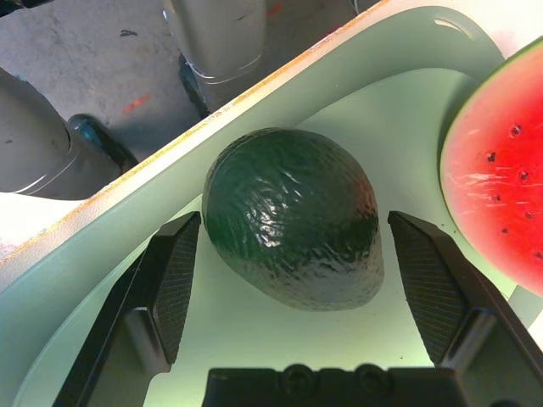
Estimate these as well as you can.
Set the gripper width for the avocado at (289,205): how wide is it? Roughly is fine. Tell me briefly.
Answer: The true width of the avocado at (289,205) is 0.06 metres.
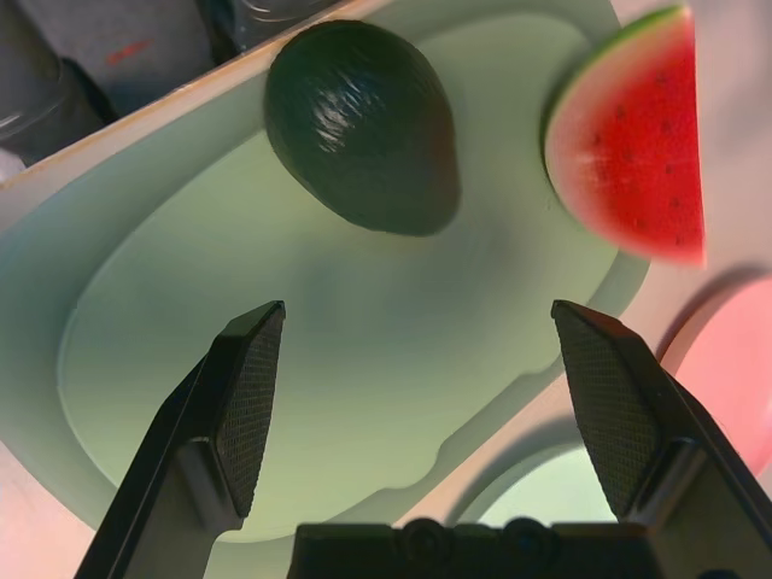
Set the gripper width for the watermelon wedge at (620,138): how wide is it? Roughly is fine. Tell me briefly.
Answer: The true width of the watermelon wedge at (620,138) is 0.07 metres.
